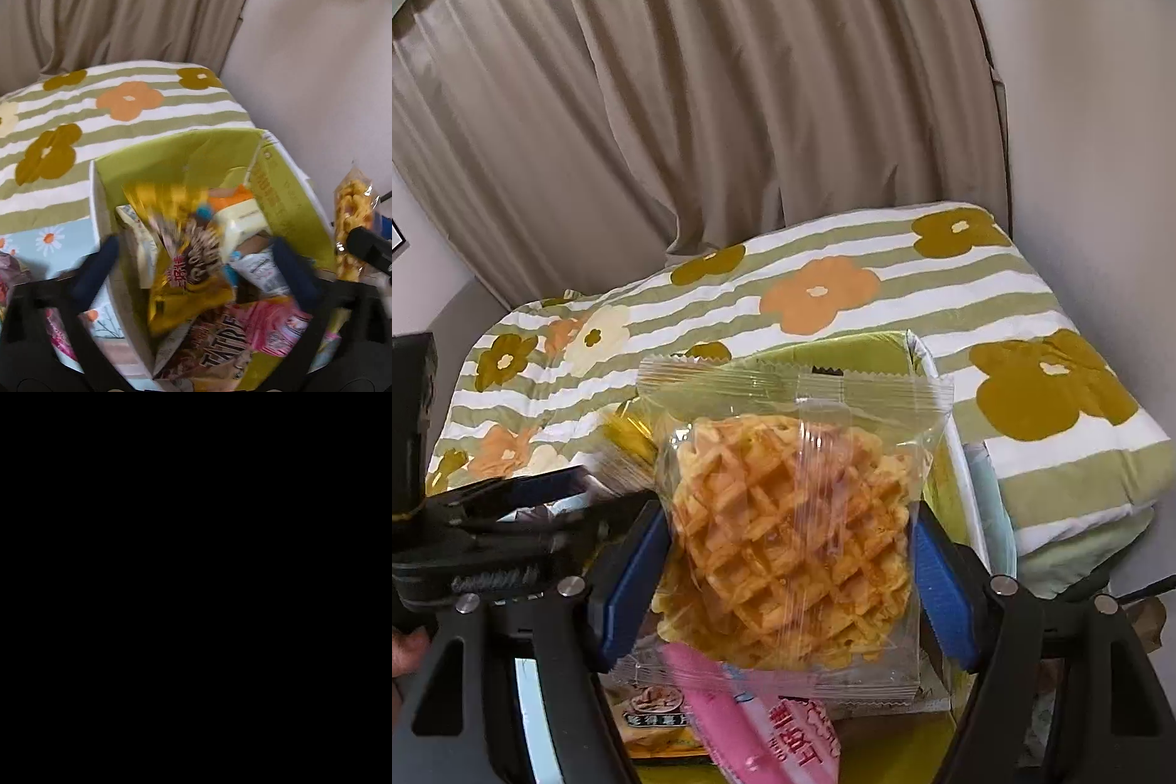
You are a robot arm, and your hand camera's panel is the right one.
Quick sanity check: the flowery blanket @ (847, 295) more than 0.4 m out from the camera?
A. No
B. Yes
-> B. Yes
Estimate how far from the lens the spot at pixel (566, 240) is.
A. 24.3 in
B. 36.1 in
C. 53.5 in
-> C. 53.5 in
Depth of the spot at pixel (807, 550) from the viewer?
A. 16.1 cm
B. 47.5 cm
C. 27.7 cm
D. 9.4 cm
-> D. 9.4 cm
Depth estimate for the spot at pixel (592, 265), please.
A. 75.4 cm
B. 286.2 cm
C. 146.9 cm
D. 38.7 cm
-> C. 146.9 cm
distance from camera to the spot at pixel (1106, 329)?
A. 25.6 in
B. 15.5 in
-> A. 25.6 in
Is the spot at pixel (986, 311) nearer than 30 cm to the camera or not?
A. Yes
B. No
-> B. No
